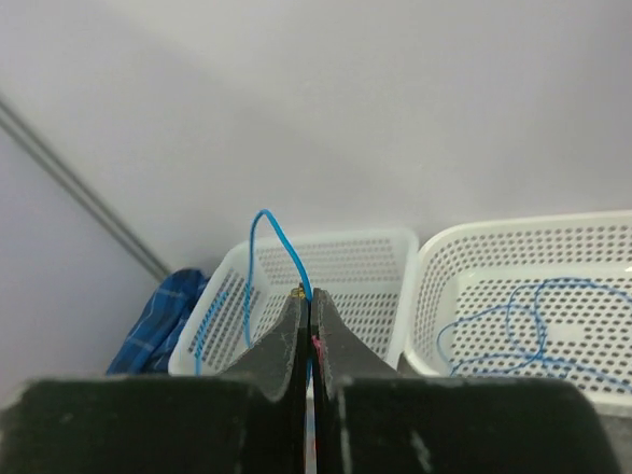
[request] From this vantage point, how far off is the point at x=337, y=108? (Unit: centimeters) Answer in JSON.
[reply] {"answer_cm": 51.8}
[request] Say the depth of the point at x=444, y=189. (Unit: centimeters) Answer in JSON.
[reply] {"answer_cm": 56.1}
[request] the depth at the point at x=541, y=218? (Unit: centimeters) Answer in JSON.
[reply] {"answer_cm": 54.3}
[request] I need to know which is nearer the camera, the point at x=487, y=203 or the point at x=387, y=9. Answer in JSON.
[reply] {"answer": "point at x=387, y=9"}
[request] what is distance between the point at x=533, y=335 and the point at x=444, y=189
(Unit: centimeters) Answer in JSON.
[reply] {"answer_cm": 21.8}
